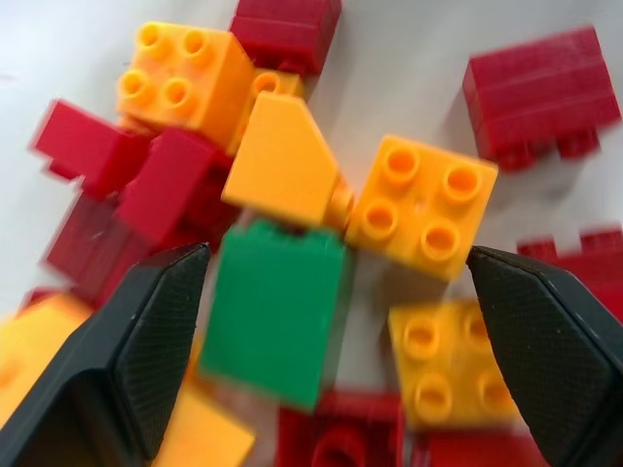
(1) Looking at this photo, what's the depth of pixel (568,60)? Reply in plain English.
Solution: Close to 9.7cm.
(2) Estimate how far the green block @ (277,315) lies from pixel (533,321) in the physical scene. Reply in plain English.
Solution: It comes to 5.6cm.
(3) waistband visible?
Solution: no
